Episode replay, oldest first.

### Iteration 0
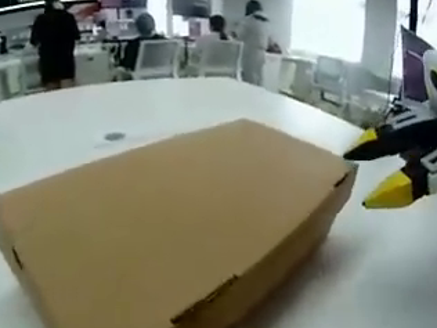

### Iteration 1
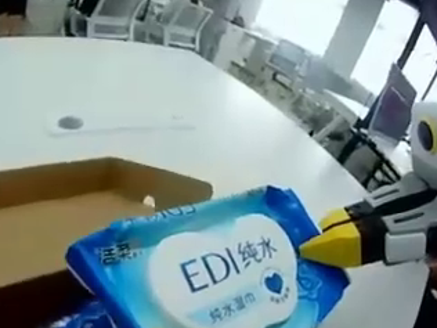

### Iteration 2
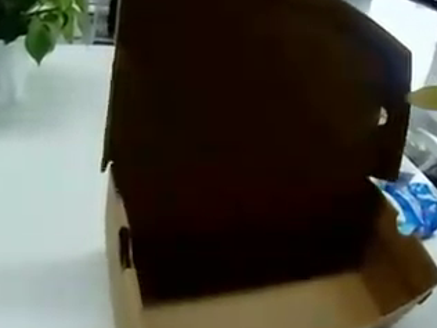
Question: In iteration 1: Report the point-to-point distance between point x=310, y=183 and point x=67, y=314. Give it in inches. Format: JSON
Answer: {"answer_in": 21.6}

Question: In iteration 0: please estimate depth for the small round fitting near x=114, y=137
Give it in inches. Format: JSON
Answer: {"answer_in": 20.4}

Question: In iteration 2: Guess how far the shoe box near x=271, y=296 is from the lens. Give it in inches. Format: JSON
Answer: {"answer_in": 9.1}

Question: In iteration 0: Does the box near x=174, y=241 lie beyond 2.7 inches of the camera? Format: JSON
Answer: {"answer": true}

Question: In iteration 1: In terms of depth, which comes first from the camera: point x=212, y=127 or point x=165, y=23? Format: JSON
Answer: {"answer": "point x=212, y=127"}

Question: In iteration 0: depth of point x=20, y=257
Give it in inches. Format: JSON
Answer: {"answer_in": 4.5}

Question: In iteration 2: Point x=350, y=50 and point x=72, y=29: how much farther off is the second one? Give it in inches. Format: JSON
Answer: {"answer_in": 9.4}

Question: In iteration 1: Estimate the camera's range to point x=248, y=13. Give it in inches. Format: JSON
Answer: {"answer_in": 201.3}

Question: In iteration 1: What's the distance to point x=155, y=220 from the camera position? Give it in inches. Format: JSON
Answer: {"answer_in": 6.0}

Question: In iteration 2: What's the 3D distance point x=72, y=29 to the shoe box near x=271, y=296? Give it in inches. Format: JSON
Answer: {"answer_in": 21.1}

